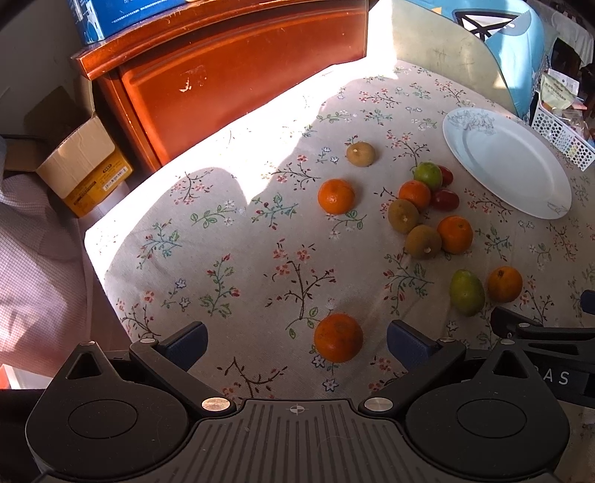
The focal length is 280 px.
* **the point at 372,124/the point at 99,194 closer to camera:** The point at 372,124.
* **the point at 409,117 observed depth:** 315 millimeters.
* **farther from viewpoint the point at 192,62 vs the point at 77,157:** The point at 77,157.
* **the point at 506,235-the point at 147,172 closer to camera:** The point at 506,235.
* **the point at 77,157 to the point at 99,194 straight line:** 88 millimeters.
